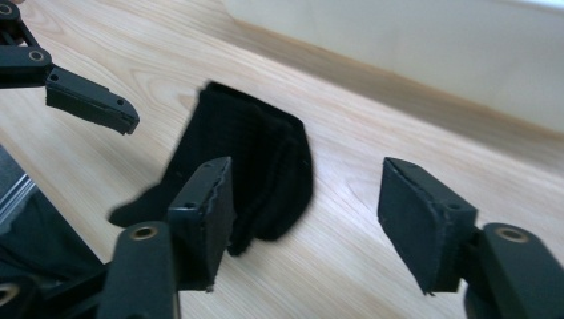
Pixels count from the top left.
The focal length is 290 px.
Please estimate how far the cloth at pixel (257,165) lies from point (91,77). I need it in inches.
8.6 inches
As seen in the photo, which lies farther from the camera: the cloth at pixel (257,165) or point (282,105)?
point (282,105)
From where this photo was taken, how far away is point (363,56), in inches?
7.5 inches
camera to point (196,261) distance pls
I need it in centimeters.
7.2 centimeters
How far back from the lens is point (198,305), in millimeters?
168 millimeters
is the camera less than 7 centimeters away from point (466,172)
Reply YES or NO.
NO
